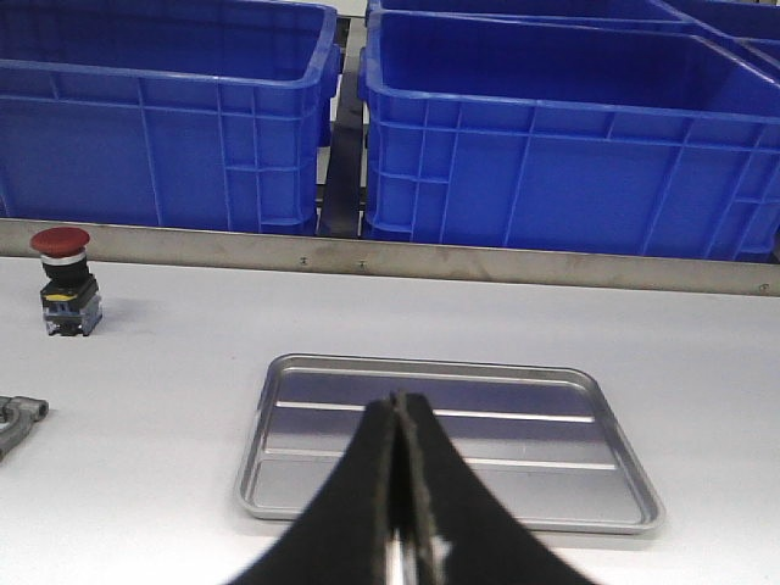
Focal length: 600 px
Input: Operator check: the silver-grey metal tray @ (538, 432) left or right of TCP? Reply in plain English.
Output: Compared with the jaws, the silver-grey metal tray is off to the right.
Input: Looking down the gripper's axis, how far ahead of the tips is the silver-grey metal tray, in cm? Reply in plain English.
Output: The approach depth from the fingertips to the silver-grey metal tray is about 24.2 centimetres.
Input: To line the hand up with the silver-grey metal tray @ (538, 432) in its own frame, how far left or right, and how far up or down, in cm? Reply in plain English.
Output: Aligning the claw with the silver-grey metal tray @ (538, 432) in gripper coordinates takes 9.6 centimetres right and 16.5 centimetres down.
